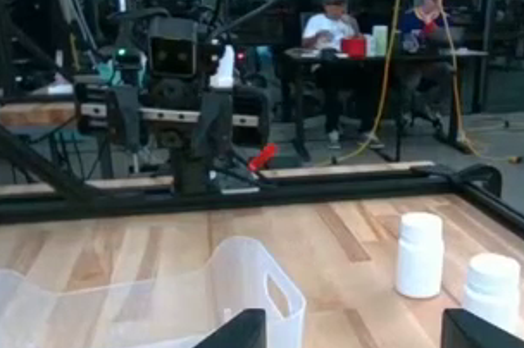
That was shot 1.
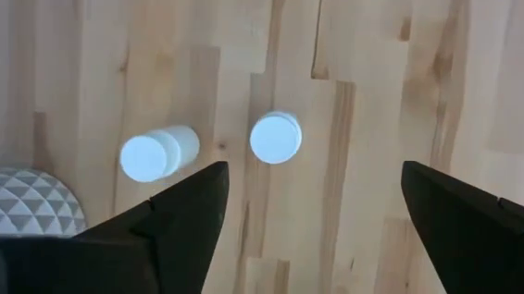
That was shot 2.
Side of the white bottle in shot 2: left.
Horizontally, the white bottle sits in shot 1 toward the right.
